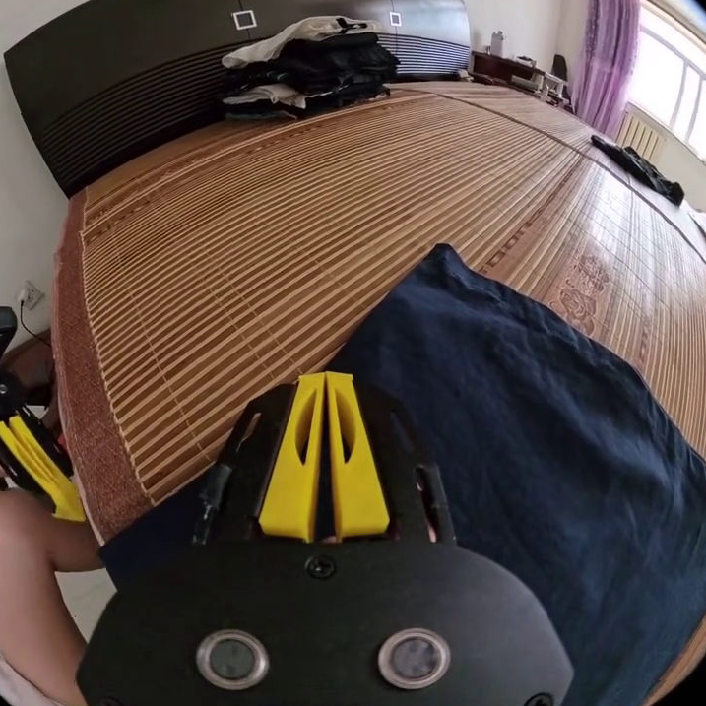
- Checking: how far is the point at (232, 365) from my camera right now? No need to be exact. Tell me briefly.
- 9 in.
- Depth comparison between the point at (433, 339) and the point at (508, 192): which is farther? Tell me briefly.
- Probably the point at (508, 192).
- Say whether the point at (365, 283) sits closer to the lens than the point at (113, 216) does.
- Yes
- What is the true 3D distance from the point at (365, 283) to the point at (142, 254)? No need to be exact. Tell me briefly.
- 12 in or so.
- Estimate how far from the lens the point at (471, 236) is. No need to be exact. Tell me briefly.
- It's roughly 12 in from the lens.
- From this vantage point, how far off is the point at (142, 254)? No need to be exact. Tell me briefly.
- 11 in, roughly.
